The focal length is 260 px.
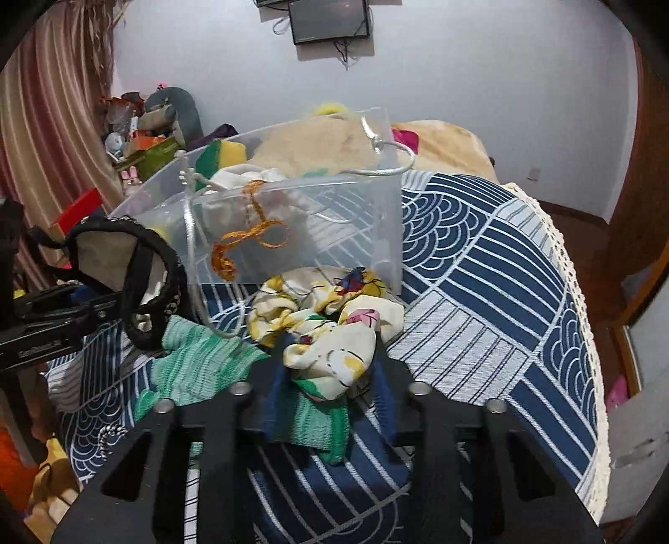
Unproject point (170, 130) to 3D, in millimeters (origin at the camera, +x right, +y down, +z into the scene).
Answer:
(-1027, -964, 1264)

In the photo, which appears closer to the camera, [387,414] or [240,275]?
[387,414]

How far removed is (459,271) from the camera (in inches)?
5.67

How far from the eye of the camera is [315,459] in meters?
0.094

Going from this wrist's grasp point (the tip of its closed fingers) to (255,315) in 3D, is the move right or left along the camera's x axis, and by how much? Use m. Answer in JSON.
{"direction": "left", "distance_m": 0.041}

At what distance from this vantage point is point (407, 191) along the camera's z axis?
0.702 feet

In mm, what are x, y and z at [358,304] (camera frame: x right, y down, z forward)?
(15, 13, 125)

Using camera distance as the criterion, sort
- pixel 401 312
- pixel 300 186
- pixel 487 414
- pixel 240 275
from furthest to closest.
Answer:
1. pixel 240 275
2. pixel 401 312
3. pixel 300 186
4. pixel 487 414

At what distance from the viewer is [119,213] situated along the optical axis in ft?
0.616

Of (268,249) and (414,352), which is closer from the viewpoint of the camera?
(414,352)

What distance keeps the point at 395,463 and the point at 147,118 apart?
79.62 inches

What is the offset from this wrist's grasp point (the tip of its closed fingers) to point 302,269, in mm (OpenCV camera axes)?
(-15, -41, 20)

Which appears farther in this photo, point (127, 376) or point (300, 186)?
point (127, 376)

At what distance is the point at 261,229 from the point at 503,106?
1.605 m

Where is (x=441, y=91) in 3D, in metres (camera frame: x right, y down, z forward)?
(0.610, -0.995, 1.016)

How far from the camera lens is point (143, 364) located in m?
0.146

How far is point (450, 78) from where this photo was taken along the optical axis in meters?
0.945

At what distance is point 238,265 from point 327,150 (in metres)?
0.159

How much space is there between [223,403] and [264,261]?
9.7 cm

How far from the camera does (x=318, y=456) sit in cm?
9.5

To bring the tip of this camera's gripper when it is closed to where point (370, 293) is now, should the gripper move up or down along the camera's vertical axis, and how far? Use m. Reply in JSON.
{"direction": "up", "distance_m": 0.028}

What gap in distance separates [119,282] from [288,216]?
13.7cm

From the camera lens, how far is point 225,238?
117 millimetres

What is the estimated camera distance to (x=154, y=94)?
114.6cm

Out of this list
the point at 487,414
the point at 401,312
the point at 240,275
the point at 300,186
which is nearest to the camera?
the point at 487,414

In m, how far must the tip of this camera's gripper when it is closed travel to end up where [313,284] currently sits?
0.036

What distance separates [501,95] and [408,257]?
1.526 metres
